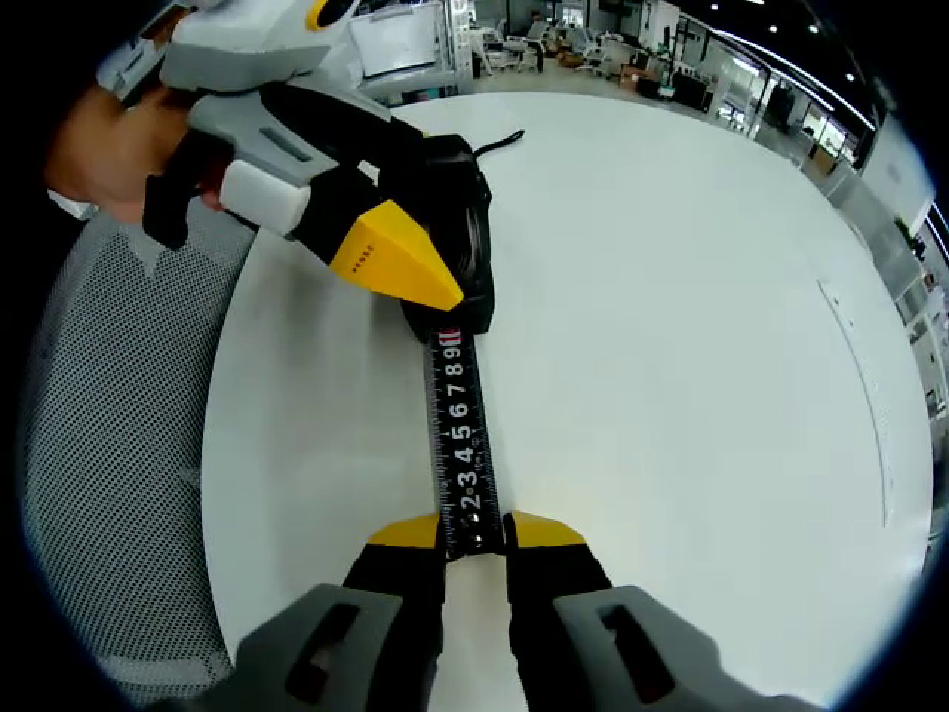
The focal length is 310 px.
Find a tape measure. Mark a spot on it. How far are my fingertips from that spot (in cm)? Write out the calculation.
Where the fingertips would meet: pixel (488, 510), depth ≈ 12.5 cm
Tape measure: pixel (466, 488), depth ≈ 11.7 cm
Ahead = object depth - fingertip depth = 11.7 - 12.5 = -0.8 cm
Right of the fingertips ≈ -0.9 cm
Down from the fingertips ≈ -1.4 cm
Straight-line distance = sqrt(ahead^2 + right^2 + down^2) = sqrt((-0.8)^2 + (-0.9)^2 + (-1.4)^2) = 1.8 cm
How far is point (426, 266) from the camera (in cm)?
10.4
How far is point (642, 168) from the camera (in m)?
0.24
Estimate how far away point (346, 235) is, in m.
0.09
